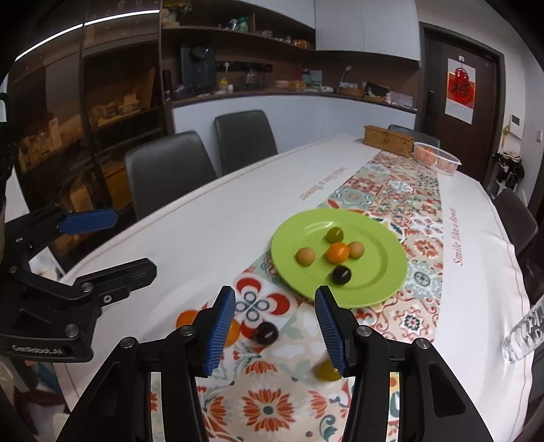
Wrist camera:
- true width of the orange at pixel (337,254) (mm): 34
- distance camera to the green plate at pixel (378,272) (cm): 28.7
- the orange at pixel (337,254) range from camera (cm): 29.2
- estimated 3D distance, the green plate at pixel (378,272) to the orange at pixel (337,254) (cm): 7.4
